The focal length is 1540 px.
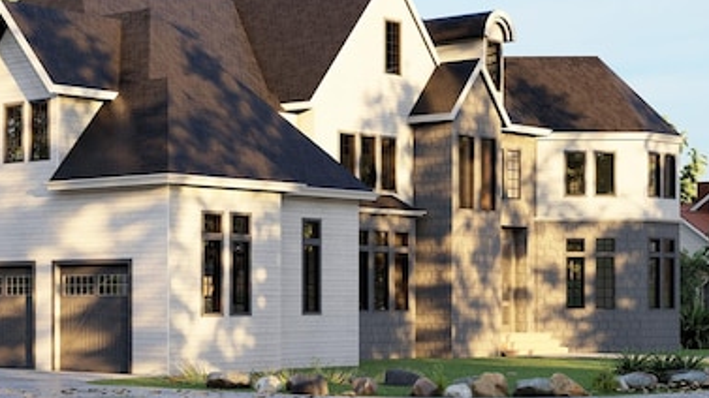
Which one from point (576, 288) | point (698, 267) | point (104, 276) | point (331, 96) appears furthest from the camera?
point (698, 267)

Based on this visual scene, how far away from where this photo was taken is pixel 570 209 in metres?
47.4

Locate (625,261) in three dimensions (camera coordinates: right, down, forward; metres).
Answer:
(8.27, 1.92, 47.71)

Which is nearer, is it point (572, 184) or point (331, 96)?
point (331, 96)

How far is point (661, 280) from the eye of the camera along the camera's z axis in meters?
48.5

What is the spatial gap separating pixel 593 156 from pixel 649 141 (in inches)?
82.8

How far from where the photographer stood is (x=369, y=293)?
129ft

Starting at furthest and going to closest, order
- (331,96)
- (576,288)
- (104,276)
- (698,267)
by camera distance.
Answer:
(698,267)
(576,288)
(331,96)
(104,276)

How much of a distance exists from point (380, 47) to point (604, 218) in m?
10.5

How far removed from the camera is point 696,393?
26.4 metres

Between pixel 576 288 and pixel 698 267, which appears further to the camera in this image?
pixel 698 267

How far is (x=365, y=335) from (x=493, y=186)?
6.34 metres

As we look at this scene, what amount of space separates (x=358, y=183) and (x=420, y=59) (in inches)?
268

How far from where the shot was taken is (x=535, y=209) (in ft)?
153

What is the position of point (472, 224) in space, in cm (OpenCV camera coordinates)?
(321, 69, 4205)

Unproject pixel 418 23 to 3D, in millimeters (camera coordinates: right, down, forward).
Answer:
(1754, -4832, 42399)

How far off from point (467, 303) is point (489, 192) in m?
3.24

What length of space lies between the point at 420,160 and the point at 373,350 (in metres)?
5.67

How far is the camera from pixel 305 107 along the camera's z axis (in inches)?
1547

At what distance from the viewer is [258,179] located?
33.2 metres

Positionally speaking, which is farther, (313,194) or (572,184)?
(572,184)

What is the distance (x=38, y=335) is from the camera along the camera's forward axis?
33658 millimetres

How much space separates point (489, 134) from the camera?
42.6 metres
